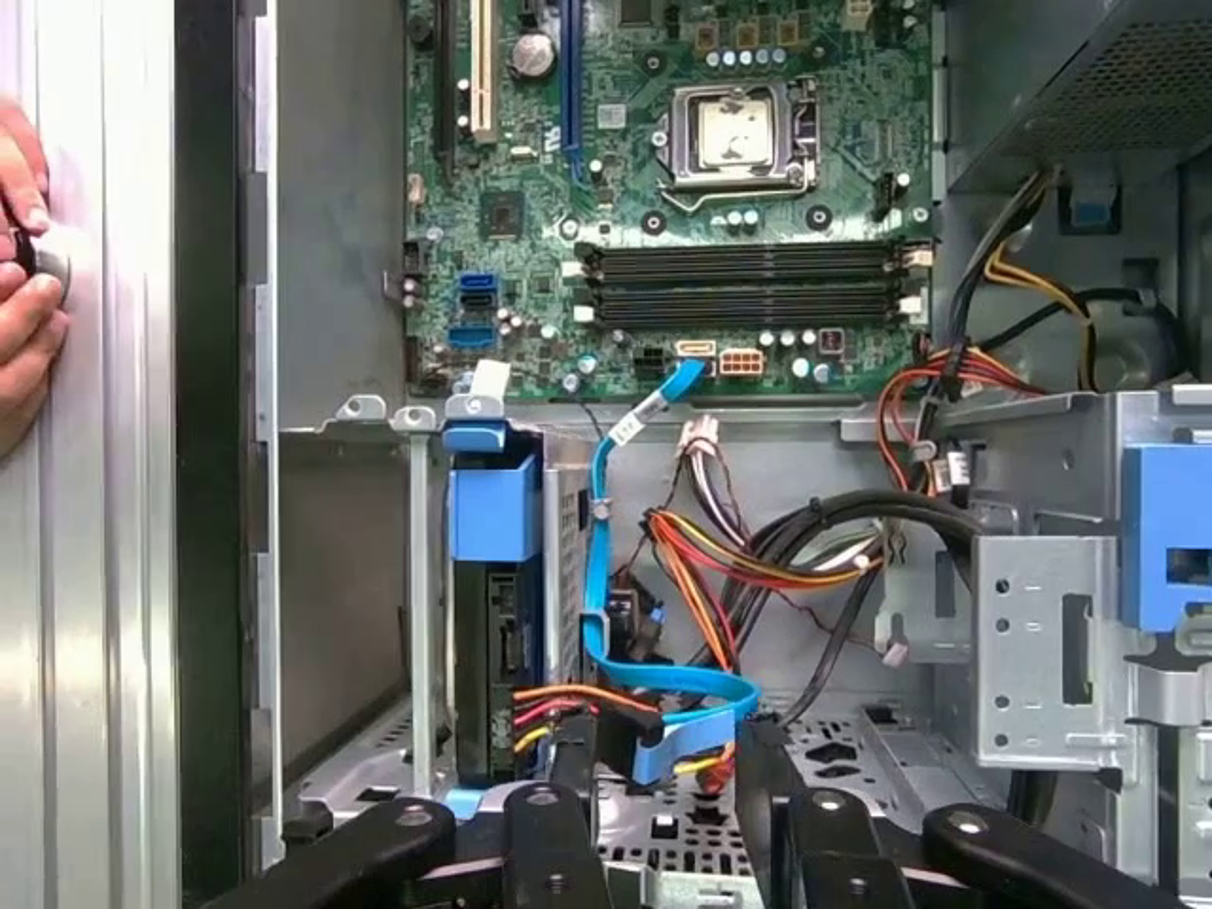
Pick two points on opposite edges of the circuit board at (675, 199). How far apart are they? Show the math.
Real size: about 24.6 cm
Edge pixels: (408, 199), (930, 199)
Size in the image = 930 - 408 = 522 px
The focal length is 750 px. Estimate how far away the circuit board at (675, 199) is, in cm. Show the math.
Distance = focal length * real size / size in the image = 750 * 24.6 / 522 = 35.3 cm
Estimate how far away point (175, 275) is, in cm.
21.1
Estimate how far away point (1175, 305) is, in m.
0.333
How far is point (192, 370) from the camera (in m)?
0.211
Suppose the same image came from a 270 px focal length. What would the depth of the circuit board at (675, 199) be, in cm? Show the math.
Distance = focal length * real size / size in the image = 270 * 24.6 / 522 = 12.7 cm
